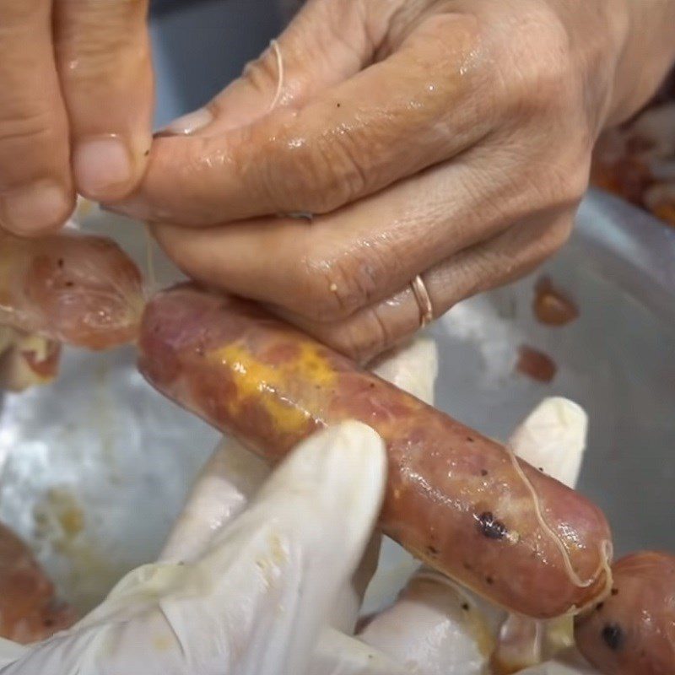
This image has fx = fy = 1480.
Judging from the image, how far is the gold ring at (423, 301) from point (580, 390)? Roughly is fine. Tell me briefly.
Best guess: 0.12 m.
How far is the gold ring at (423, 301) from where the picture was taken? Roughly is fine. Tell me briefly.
Depth: 0.37 m.
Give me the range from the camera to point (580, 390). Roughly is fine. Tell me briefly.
About 0.47 m from the camera.
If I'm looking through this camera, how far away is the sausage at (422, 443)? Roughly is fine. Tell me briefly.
Maybe 0.35 m.
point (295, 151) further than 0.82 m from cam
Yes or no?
No
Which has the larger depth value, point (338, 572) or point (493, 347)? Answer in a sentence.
Point (493, 347) is further away.
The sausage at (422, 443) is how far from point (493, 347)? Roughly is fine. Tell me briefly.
About 0.16 m, straight-line.
